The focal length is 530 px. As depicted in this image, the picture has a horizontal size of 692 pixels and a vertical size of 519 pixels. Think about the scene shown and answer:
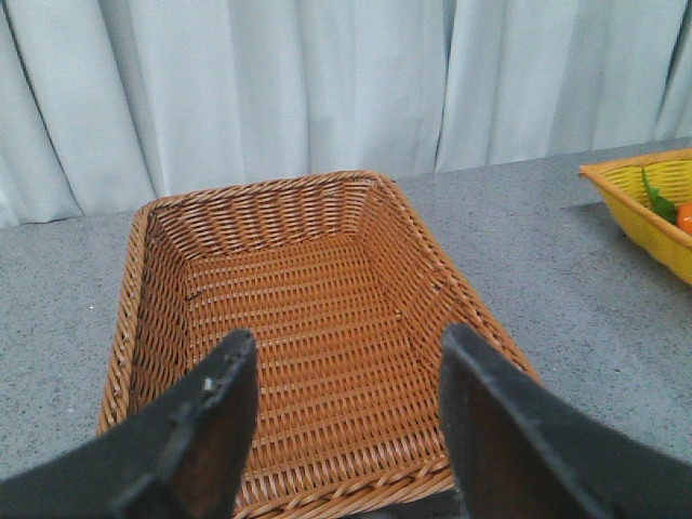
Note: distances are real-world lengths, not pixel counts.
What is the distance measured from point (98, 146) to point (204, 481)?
558mm

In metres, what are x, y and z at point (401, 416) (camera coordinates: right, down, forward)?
(0.037, 0.120, 0.358)

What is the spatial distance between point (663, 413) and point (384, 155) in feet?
1.280

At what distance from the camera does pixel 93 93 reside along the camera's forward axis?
1.682ft

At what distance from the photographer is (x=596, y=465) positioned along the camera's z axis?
61 mm

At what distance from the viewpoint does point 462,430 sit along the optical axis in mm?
89

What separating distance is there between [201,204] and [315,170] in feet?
0.628

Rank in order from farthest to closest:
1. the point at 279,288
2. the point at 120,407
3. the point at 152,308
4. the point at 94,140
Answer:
the point at 94,140 > the point at 279,288 > the point at 152,308 > the point at 120,407

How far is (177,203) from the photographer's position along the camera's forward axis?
49.0cm

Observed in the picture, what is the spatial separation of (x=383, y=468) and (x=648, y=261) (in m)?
0.352

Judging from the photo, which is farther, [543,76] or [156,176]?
[543,76]

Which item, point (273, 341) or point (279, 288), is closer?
point (273, 341)

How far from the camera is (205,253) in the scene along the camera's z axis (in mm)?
510

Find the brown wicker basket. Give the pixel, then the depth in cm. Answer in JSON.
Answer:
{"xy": [162, 282], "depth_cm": 43.6}

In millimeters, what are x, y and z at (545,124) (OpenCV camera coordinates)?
(261, -148, 703)

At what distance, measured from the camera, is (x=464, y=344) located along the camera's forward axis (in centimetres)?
9.6

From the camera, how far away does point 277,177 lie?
63.1cm

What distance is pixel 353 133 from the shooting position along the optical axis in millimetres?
627
